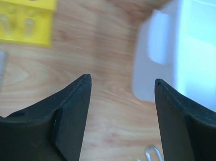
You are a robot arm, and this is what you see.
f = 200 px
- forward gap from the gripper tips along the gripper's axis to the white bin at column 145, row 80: 118mm
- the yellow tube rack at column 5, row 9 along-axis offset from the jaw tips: 186mm
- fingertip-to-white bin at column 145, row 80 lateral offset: 41mm right
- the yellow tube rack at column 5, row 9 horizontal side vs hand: Left
